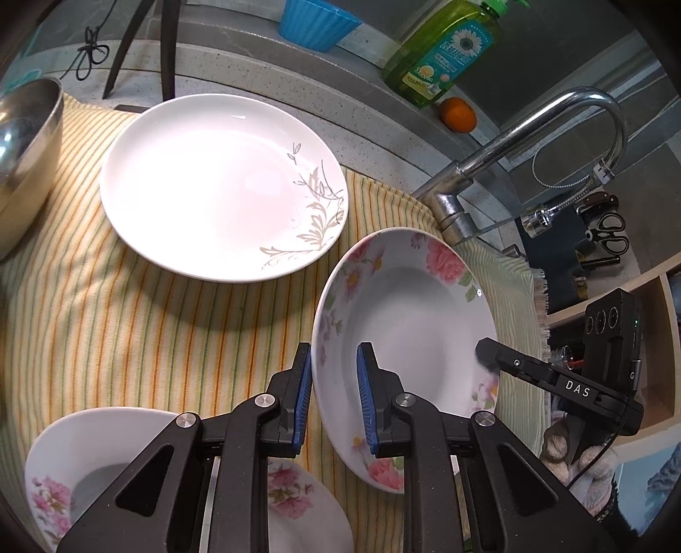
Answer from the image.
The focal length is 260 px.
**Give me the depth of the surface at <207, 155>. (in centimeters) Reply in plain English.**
From the viewpoint of this photo, the surface at <207, 155> is 17.4 cm away.

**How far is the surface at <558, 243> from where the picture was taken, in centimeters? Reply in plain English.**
The surface at <558, 243> lies at roughly 42.3 cm from the camera.

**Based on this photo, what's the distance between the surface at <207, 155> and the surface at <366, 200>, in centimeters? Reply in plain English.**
The surface at <207, 155> and the surface at <366, 200> sit about 15.5 cm from each other.

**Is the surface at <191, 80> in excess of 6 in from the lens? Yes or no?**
Yes

